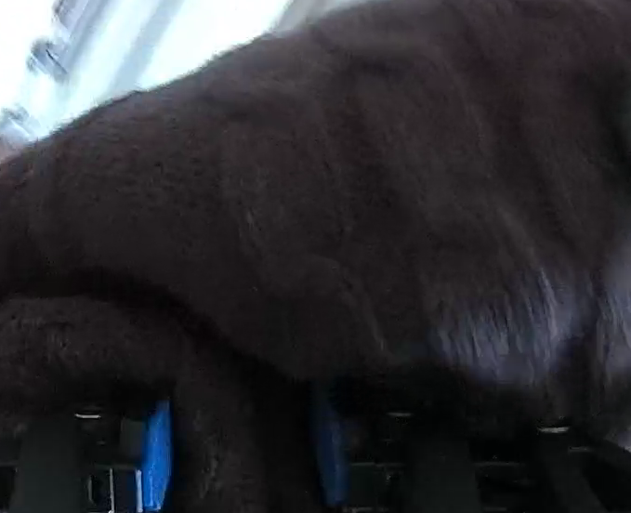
deeper of the surface at (146, 37) and the surface at (489, 385)	the surface at (146, 37)
deeper of the surface at (60, 458) and the surface at (240, 322)	the surface at (240, 322)
Euclidean the surface at (64, 406)–the surface at (160, 444)	1.7 centimeters
distance camera to the surface at (64, 406)	10.4 centimeters
depth to the surface at (54, 440)	9.0 centimeters
the surface at (160, 444) depth (from camera)	10.2 centimeters
distance between the surface at (60, 458) and the surface at (489, 385)	6.1 centimeters
